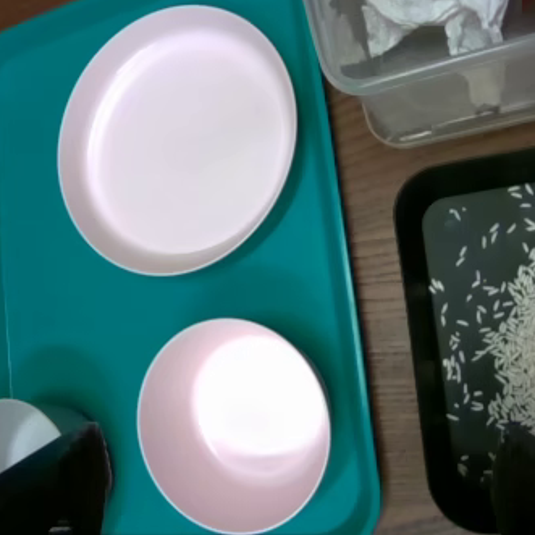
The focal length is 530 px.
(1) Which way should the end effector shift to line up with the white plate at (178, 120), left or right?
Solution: Easy: left.
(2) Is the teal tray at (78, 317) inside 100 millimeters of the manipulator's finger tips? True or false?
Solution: False
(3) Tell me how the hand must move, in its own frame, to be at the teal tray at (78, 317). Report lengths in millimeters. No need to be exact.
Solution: Shift 167 millimeters left, 131 millimeters down and 268 millimeters forward.
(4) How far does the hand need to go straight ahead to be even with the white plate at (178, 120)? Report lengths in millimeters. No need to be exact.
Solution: About 307 millimeters, forward only.
